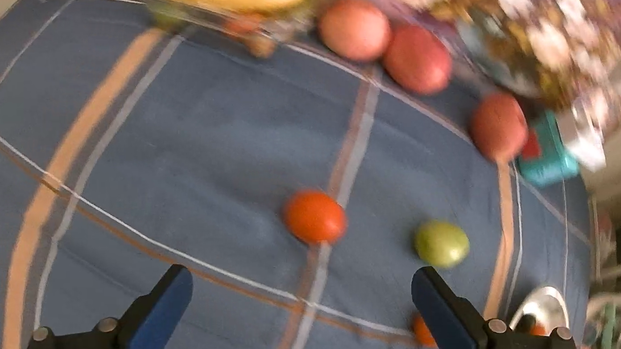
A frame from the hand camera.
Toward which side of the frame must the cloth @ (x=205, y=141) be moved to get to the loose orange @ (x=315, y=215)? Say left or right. Right
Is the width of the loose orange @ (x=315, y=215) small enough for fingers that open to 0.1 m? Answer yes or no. Yes
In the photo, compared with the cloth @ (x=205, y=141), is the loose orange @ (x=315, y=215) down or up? Down
